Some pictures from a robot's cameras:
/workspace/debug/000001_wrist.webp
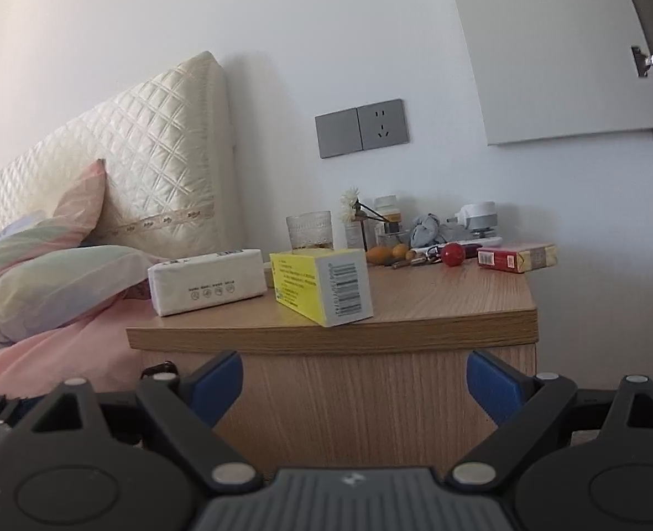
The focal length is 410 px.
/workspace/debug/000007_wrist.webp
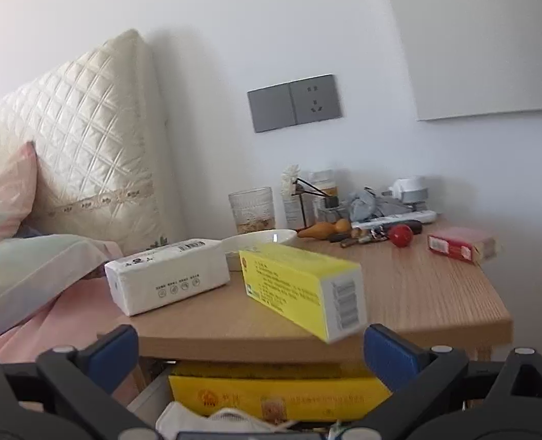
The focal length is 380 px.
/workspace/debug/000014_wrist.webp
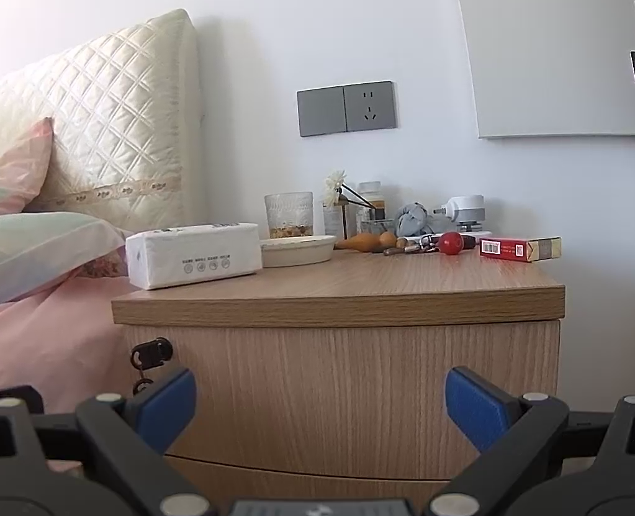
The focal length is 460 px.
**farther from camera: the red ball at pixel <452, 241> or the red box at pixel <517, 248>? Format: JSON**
{"result": "red ball"}

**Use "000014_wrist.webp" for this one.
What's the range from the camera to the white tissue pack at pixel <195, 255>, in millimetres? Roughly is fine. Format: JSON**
{"result_mm": 469}

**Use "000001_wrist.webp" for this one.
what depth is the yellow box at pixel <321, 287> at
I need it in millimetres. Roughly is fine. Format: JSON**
{"result_mm": 289}

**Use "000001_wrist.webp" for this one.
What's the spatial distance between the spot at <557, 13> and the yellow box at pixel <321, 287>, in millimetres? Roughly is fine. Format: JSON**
{"result_mm": 668}

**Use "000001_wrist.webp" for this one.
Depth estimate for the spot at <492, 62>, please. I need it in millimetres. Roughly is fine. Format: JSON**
{"result_mm": 612}

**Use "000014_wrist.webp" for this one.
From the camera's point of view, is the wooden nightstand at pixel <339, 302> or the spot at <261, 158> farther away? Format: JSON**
{"result": "spot at <261, 158>"}

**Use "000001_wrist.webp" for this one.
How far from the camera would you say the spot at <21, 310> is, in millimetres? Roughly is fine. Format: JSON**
{"result_mm": 459}

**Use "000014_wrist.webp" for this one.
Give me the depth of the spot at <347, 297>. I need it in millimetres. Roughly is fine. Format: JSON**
{"result_mm": 348}

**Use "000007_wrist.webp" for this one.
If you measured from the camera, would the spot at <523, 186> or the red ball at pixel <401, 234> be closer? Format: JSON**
{"result": "red ball at pixel <401, 234>"}

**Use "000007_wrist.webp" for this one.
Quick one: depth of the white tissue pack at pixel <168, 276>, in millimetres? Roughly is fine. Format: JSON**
{"result_mm": 418}

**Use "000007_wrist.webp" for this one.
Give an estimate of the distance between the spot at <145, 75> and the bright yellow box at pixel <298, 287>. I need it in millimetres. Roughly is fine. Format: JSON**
{"result_mm": 608}

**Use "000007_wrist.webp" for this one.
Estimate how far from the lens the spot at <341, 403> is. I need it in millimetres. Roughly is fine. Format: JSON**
{"result_mm": 325}

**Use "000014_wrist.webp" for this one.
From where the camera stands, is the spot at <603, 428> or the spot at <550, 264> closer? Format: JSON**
{"result": "spot at <603, 428>"}

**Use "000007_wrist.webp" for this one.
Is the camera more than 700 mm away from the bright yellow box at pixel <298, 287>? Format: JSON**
{"result": false}

